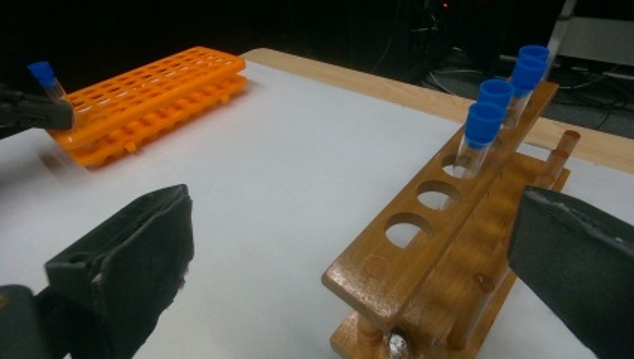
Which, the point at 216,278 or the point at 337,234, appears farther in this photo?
the point at 337,234

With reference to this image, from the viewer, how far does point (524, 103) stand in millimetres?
200

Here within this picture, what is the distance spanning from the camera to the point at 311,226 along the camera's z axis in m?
0.274

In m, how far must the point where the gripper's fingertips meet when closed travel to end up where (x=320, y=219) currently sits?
0.169

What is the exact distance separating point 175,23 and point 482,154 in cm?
116.1

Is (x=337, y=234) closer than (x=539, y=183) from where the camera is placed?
No

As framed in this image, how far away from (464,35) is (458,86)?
1.072ft

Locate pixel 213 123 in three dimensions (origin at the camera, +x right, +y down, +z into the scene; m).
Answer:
(-0.133, -0.072, 0.419)

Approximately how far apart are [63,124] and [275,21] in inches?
55.15

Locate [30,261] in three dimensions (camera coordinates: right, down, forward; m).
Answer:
(-0.242, 0.070, 0.273)

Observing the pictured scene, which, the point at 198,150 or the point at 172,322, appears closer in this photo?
the point at 172,322

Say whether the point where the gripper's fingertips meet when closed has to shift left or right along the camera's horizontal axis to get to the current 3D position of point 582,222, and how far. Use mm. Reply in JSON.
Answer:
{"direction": "right", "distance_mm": 46}

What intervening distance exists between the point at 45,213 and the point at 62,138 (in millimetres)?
76

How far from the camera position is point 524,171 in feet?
0.912

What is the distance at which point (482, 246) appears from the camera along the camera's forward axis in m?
0.227

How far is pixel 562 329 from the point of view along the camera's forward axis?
0.194 meters

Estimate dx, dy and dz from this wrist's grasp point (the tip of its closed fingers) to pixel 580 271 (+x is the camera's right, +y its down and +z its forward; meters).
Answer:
(0.045, 0.012, -0.046)

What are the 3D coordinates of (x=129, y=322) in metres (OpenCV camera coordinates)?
(-0.036, 0.028, 0.062)

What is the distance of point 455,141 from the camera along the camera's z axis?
0.205 metres

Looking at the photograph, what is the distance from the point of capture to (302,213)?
0.286 m

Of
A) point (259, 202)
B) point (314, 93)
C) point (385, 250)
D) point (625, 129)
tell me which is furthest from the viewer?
point (625, 129)

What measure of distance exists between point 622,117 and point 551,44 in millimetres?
454

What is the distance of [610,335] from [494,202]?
213 mm

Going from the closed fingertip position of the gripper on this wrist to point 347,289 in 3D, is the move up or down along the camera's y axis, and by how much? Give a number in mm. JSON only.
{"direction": "down", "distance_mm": 40}

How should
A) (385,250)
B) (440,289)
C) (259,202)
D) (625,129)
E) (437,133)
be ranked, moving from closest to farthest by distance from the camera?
(385,250) → (440,289) → (259,202) → (437,133) → (625,129)

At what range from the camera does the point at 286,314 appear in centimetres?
21.7

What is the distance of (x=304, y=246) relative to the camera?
259 mm
